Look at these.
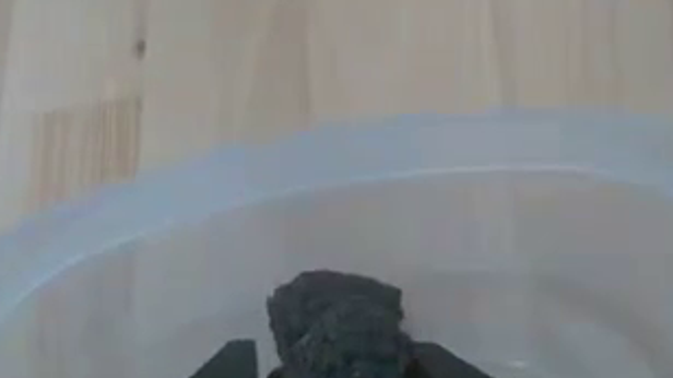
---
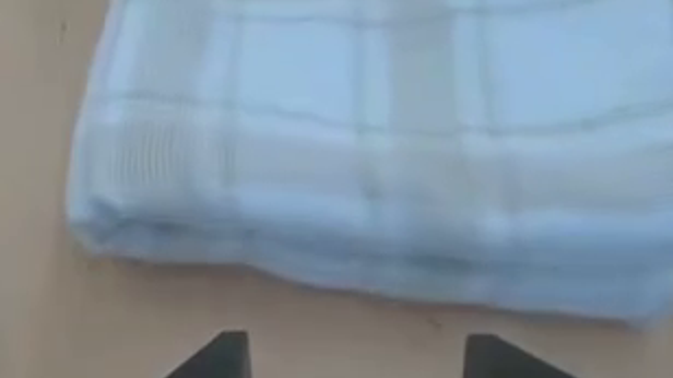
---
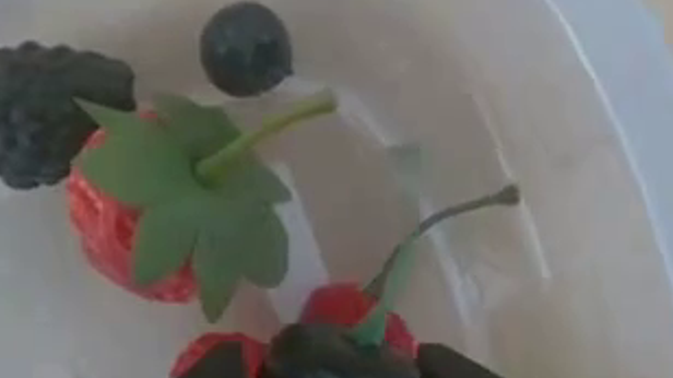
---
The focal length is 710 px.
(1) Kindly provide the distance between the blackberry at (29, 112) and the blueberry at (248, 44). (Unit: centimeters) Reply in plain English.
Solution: Approximately 3.6 cm.
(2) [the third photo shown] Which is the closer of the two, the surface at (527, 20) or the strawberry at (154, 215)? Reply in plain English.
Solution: the strawberry at (154, 215)
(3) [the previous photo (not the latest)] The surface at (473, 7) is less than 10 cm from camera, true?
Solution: No
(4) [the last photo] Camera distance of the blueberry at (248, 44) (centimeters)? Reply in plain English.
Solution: It's 11.8 cm away.
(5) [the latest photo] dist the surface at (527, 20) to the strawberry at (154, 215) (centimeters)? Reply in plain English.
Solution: Around 7.5 cm.
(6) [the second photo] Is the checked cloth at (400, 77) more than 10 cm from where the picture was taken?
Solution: Yes
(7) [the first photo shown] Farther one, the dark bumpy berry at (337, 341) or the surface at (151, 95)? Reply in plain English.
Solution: I'd go with the surface at (151, 95).
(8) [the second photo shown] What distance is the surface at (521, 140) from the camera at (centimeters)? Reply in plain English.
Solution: Its depth is about 19.1 cm.
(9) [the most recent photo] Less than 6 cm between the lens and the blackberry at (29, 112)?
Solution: No
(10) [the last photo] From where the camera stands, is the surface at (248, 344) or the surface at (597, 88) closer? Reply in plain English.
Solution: The surface at (248, 344) is closest.
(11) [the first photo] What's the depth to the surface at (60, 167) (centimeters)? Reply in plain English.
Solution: About 19.4 cm from the camera.
